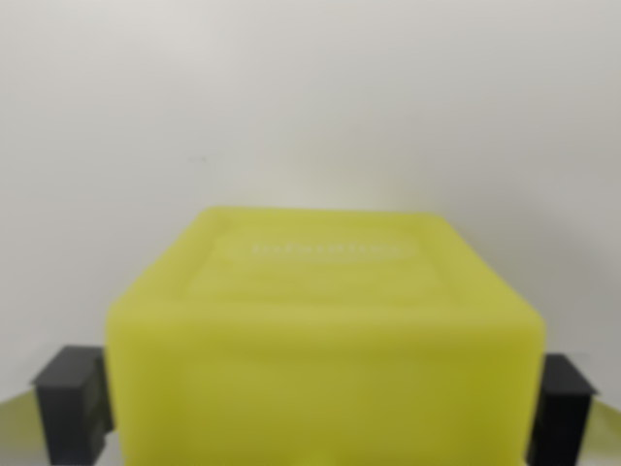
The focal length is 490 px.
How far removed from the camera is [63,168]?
0.108m

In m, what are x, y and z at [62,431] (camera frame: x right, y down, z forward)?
(-0.048, 0.037, 0.094)

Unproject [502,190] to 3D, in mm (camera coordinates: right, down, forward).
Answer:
(40, -10, 108)

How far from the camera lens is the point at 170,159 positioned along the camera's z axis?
4.22 inches

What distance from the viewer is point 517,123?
0.341 feet

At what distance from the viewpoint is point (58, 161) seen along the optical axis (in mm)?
108

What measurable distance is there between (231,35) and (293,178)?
0.103 feet

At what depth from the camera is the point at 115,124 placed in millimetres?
105

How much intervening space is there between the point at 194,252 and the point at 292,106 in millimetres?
38

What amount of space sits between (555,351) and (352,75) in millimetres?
80

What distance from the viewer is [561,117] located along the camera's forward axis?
0.103m

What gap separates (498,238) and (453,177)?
18mm

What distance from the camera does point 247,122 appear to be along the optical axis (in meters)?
0.105

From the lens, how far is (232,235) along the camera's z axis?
0.100 m

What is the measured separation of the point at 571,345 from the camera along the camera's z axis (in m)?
0.118

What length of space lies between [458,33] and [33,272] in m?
0.107

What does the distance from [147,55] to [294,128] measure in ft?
0.109

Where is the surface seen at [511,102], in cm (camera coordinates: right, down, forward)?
(4.0, -2.7, 10.3)
